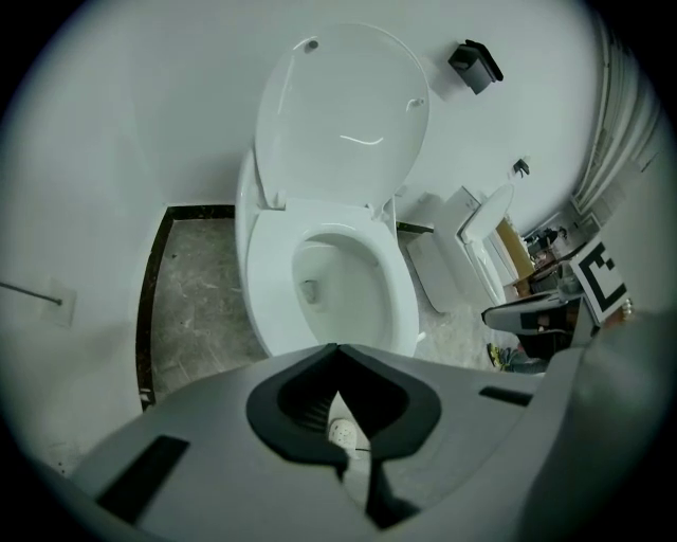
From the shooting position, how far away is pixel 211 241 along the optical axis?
63.3cm

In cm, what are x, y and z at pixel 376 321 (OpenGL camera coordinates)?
(10.6, -14.2, -41.1)

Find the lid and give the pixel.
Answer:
(344, 111)

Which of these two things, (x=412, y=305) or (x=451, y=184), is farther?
(x=451, y=184)

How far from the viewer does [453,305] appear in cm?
92.0

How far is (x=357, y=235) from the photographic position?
1.281ft

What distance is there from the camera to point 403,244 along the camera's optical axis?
1.226 meters

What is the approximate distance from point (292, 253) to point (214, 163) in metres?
0.585

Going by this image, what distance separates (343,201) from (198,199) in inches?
27.43

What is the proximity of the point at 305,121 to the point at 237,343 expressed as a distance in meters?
0.688

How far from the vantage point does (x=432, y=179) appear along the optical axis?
841mm

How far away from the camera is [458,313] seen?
112.4 centimetres

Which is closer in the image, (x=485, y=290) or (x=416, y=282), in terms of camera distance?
(x=485, y=290)

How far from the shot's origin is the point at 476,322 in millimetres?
1206

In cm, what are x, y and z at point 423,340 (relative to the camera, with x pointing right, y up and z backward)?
(52.9, -43.8, -85.4)

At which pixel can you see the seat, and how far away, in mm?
[394, 285], 363 mm

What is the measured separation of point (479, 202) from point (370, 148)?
2.591ft

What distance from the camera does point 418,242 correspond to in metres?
1.125

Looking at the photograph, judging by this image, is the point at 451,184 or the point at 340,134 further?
the point at 451,184
